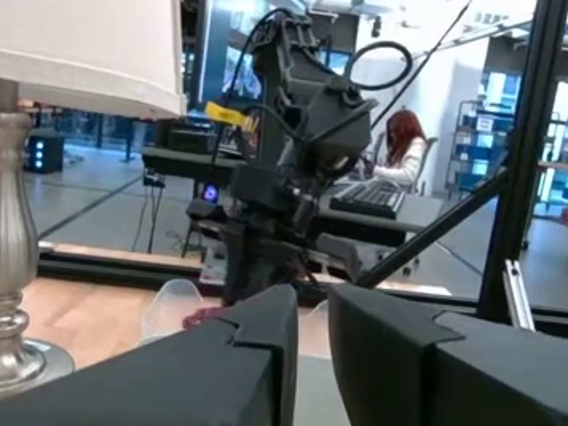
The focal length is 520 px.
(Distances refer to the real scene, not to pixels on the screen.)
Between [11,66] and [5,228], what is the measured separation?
0.163 m

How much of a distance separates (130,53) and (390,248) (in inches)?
38.56

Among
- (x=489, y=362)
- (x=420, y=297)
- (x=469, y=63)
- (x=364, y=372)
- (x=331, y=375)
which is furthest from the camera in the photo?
(x=469, y=63)

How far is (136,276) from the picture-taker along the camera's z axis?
76.6 cm

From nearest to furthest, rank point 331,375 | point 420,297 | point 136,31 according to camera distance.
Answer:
point 136,31, point 331,375, point 420,297

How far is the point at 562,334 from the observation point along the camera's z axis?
2.663 ft

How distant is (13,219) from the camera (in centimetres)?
40.1

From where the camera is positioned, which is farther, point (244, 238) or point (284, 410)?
point (244, 238)

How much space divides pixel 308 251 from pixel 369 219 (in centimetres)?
79.8

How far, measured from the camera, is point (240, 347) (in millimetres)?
67

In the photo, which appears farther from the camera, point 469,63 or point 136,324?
point 469,63

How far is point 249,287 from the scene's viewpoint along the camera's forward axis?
1.597 feet

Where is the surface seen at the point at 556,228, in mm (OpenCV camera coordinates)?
(2738, 163, 5329)

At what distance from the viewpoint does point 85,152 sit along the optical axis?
535.9 centimetres

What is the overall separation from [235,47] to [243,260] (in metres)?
1.090

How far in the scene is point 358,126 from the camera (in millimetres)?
477

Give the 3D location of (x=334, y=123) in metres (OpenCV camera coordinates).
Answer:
(0.045, -0.080, 0.470)

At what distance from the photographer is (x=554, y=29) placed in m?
0.741

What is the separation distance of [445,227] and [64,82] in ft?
2.049

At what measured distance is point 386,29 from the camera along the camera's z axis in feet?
16.728

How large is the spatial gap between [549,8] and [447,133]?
14.840ft

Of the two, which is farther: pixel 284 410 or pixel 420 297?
pixel 420 297

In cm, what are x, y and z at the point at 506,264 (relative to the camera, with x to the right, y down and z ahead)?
(33.7, 7.8, 80.0)
